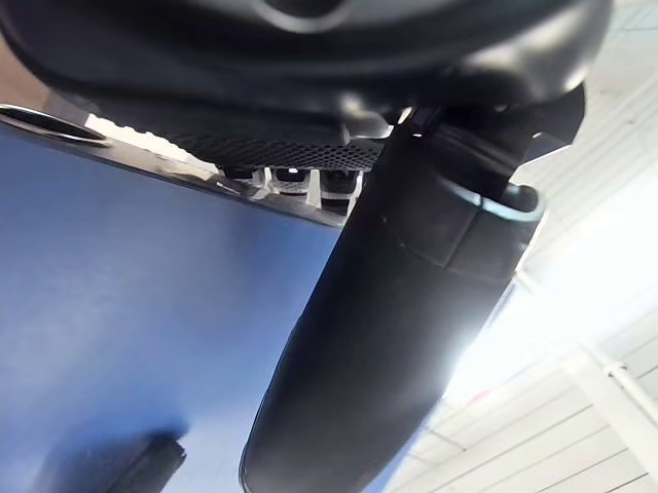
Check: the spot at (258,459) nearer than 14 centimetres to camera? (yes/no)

yes

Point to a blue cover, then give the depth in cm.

(124,309), 9.6 centimetres

